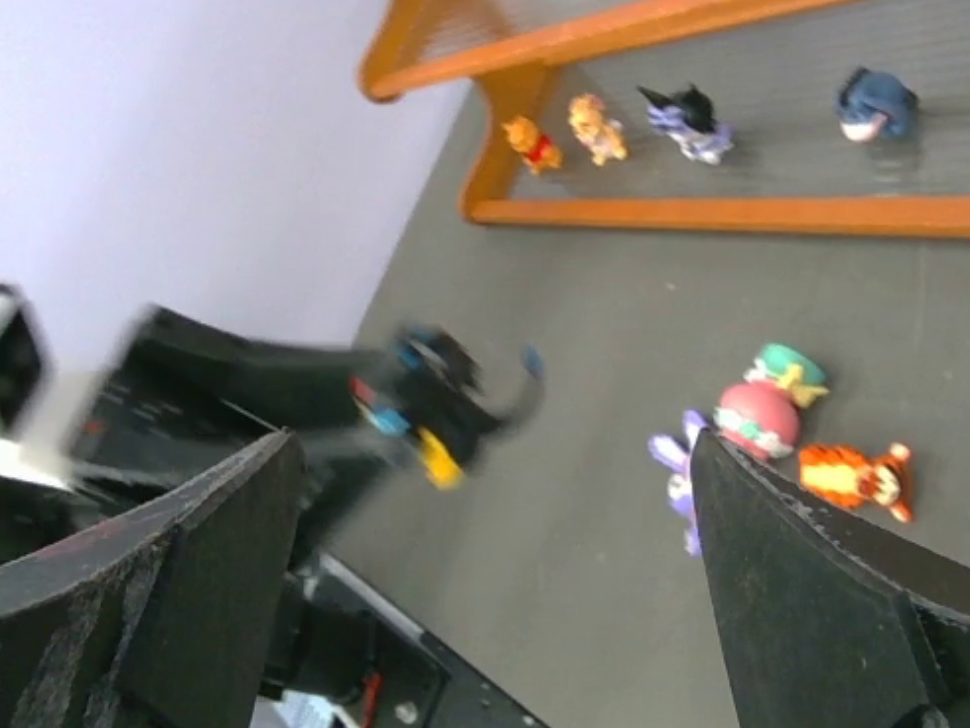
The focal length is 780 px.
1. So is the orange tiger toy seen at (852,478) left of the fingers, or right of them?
right
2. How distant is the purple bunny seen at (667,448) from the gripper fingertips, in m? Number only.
0.324
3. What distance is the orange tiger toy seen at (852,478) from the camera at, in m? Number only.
0.356
